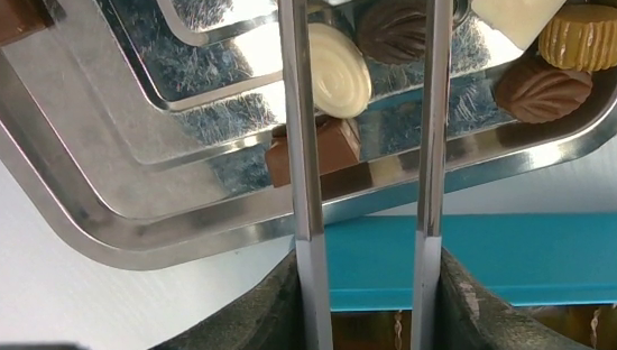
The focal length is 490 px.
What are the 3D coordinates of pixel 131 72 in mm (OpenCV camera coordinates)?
(-68, -40, 203)

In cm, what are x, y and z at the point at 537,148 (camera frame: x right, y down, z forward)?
(9.5, -1.1, 19.1)

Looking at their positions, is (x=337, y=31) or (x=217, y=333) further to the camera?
(x=337, y=31)

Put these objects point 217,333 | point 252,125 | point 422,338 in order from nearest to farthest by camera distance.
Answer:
point 217,333, point 422,338, point 252,125

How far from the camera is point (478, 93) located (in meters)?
0.193

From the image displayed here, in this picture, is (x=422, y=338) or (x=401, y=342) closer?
(x=422, y=338)

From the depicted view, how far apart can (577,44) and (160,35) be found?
0.152 metres

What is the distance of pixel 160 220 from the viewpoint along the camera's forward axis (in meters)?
0.233

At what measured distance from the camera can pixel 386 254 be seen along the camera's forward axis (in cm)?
19.7

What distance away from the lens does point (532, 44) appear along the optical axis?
180mm

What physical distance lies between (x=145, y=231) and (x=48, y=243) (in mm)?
50

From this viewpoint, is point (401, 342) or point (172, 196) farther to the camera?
point (172, 196)

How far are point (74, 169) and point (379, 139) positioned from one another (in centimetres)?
13.2

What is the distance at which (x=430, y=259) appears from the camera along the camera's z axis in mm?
116

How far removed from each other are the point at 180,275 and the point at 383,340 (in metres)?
0.107

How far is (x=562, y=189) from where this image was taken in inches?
8.27

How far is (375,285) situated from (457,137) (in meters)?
0.073

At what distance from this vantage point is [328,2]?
0.183 metres

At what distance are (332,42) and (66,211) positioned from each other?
0.449 feet

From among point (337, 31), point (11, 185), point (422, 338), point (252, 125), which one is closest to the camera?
point (422, 338)

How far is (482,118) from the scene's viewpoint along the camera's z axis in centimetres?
19.7

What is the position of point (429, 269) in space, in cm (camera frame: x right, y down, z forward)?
(3.0, 2.3, 11.6)

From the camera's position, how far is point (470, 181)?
0.658 feet
